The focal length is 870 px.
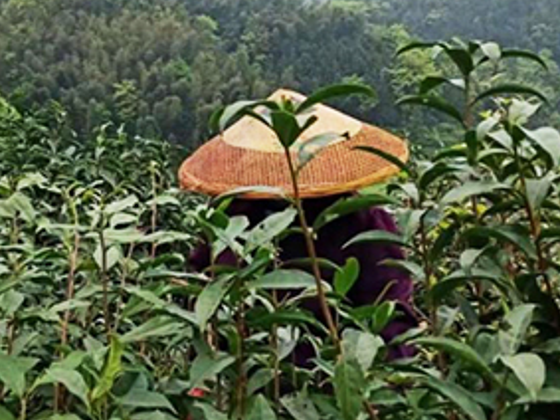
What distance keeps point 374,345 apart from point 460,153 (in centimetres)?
22

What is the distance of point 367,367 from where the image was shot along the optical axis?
31.7 inches

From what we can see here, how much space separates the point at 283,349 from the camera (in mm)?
918

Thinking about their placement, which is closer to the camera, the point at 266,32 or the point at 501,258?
the point at 501,258

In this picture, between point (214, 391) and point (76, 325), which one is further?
point (76, 325)

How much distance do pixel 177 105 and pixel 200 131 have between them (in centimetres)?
236

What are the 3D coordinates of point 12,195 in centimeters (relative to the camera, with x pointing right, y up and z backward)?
(-36, 2, -113)

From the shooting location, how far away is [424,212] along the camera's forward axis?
917 mm

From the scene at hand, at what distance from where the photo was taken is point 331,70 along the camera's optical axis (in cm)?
4410

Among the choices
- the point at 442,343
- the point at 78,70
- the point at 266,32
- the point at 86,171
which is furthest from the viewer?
the point at 266,32

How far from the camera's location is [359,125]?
1.68m

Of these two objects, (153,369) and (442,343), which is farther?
(153,369)

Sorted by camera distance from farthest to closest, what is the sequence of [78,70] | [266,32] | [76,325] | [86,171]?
[266,32]
[78,70]
[86,171]
[76,325]

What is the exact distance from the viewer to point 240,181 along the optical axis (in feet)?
5.56

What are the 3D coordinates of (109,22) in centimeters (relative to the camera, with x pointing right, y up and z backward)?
(-915, 1010, -4583)

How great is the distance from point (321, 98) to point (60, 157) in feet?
7.06

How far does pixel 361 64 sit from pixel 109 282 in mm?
44987

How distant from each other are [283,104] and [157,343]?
19.5 inches

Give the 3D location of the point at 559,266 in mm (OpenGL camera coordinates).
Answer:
(247, -49, -831)

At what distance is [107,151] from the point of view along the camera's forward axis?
9.42 feet

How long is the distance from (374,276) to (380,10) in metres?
65.9

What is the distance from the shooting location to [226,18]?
52251 millimetres

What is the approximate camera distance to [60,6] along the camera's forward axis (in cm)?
4710
